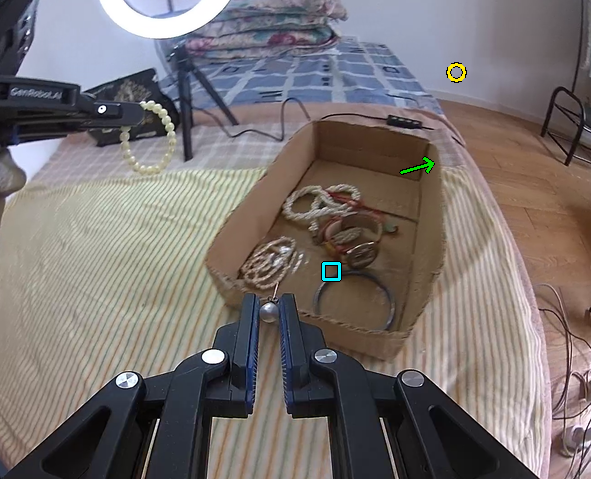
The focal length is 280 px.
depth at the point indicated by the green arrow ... 30.1 cm
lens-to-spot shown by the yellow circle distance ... 125.1 cm
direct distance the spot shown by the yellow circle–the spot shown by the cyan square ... 169.7 cm
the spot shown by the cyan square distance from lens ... 26.2 cm
